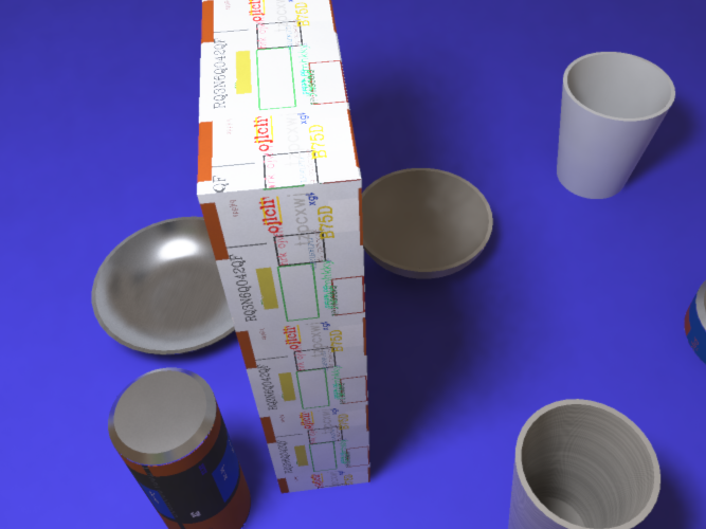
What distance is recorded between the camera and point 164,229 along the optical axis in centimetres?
59.0

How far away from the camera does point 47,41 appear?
78.9 centimetres

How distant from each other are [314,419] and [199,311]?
19.3 cm

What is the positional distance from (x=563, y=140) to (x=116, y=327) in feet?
1.245

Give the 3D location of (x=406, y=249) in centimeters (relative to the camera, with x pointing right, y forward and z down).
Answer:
(4.4, 59.4, -1.2)

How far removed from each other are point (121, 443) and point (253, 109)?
17.8cm

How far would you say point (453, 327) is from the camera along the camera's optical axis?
0.551m

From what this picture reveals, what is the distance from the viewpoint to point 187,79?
743 millimetres

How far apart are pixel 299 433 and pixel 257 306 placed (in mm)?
124

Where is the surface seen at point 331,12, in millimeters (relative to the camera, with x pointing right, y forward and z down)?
(-9, 324, -111)

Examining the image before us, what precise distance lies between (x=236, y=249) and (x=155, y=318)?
29.8cm

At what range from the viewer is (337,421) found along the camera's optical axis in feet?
1.332

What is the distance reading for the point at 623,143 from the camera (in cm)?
56.4

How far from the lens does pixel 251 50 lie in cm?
30.8

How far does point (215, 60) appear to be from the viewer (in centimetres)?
30.5

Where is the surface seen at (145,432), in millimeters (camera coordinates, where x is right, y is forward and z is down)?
(-100, 360, 81)

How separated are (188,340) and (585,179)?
0.344 m

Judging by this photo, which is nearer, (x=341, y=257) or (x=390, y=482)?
(x=341, y=257)

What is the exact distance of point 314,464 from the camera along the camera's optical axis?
0.447 meters
